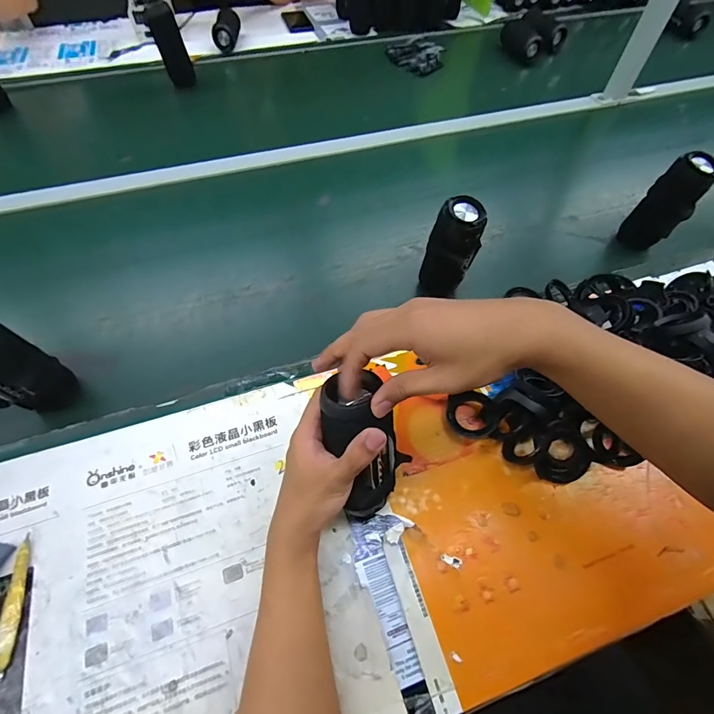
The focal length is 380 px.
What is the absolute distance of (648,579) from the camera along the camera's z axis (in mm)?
401

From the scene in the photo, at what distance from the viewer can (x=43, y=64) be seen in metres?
1.055

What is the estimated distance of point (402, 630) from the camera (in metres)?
0.372

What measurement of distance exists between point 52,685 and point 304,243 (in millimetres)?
641

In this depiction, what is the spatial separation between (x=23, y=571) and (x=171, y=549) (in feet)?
0.476

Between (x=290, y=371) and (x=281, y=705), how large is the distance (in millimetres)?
338

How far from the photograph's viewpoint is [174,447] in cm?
46.3

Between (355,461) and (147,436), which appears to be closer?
(355,461)

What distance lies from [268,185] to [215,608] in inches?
27.03

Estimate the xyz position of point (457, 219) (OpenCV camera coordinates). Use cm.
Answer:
(13.1, -18.0, 49.7)

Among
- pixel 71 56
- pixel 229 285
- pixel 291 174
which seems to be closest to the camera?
pixel 229 285

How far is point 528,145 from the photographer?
1.019 meters

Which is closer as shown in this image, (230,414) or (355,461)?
(355,461)

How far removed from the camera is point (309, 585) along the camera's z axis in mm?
336

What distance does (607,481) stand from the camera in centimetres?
44.4

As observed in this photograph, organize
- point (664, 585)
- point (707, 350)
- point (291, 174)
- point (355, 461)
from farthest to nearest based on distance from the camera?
1. point (291, 174)
2. point (707, 350)
3. point (664, 585)
4. point (355, 461)

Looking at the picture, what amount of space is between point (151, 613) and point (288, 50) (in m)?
1.399

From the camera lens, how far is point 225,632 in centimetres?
36.9

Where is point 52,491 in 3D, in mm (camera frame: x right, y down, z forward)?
(-349, 154, 436)

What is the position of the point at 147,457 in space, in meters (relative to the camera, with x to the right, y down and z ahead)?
(-0.252, 0.121, 0.458)

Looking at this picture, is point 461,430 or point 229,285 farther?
point 229,285

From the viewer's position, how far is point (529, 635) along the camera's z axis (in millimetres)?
372

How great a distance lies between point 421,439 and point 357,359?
0.213m
